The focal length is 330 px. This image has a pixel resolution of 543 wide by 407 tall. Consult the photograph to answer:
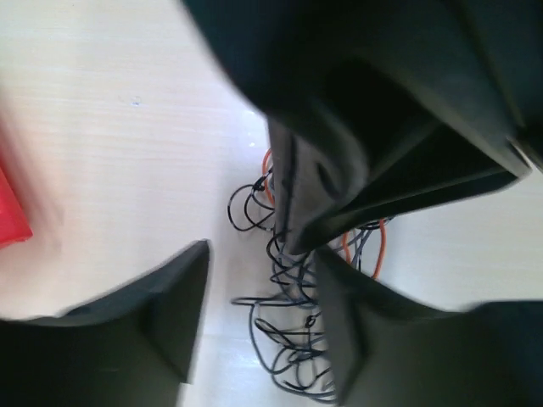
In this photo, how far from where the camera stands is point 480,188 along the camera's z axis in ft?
0.303

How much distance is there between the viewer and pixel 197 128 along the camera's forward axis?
201 millimetres

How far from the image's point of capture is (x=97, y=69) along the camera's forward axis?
0.206m

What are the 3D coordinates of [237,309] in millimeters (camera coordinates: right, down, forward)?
(-21, 60, 196)

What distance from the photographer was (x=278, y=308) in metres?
0.195

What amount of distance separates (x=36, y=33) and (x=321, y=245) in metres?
0.228

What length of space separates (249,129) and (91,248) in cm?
12.1

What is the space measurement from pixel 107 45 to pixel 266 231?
0.154 meters

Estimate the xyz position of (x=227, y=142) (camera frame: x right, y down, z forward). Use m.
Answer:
(-0.028, -0.039, 0.200)

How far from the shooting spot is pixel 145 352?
69 millimetres

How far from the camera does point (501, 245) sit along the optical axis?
7.42 inches

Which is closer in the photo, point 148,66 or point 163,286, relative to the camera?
point 163,286

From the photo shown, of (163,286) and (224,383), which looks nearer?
(163,286)

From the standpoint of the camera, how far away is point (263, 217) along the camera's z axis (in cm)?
19.7

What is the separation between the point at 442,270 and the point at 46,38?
282 mm

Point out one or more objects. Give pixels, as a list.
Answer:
- cables [284,340]

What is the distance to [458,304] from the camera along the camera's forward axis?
18.9cm
